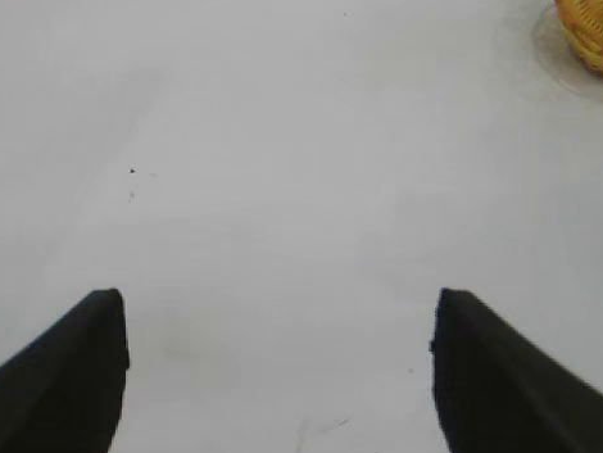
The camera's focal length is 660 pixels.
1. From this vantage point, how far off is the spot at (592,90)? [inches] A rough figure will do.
19
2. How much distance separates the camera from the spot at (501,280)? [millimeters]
413
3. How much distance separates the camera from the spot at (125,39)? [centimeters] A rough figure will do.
54
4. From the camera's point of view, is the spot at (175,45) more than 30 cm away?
yes
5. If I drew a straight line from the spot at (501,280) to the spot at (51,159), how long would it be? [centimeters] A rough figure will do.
32
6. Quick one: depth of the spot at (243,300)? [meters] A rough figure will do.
0.41
